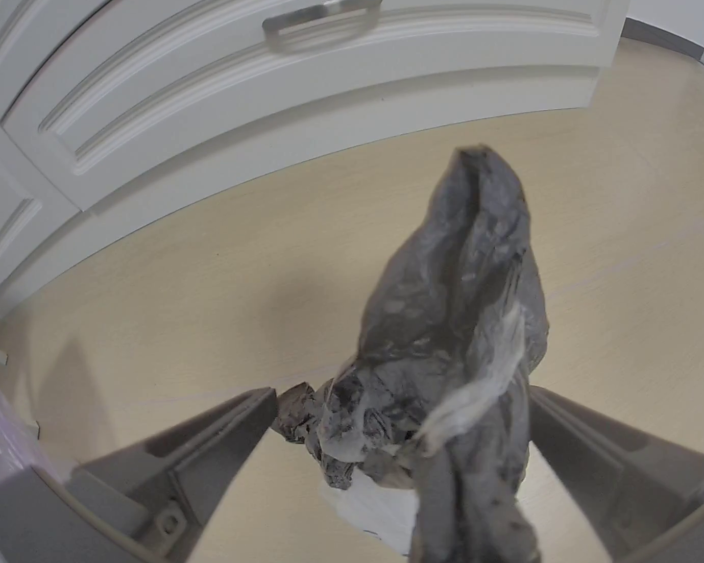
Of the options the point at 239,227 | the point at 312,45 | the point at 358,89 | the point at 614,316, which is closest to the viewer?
the point at 614,316

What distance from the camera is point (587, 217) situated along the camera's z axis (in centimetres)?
20.6

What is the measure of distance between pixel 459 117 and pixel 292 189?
236mm

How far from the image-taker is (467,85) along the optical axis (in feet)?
0.806

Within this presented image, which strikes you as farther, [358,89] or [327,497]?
[358,89]

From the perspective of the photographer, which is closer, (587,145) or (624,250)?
(624,250)

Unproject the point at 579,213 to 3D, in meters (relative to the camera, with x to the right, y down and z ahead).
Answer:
(0.238, -0.068, 0.210)

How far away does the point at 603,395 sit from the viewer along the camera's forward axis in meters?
0.141

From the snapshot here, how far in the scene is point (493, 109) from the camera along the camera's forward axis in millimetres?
278

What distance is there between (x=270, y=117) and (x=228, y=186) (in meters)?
0.118

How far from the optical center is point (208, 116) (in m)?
0.236

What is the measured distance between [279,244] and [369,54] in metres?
0.215

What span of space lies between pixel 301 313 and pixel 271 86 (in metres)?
0.225

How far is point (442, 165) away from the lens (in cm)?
27.6

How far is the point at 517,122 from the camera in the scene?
283 mm

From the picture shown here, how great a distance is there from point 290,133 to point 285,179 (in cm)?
5.7

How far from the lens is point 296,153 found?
0.308 meters

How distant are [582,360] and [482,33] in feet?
1.092

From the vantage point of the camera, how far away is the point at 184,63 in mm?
180

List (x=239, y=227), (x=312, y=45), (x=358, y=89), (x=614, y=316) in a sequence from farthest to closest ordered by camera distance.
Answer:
(x=239, y=227)
(x=358, y=89)
(x=312, y=45)
(x=614, y=316)

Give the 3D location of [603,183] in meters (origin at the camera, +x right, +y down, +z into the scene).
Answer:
(0.300, -0.114, 0.217)

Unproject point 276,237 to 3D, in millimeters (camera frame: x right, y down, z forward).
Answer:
(-81, -46, 279)
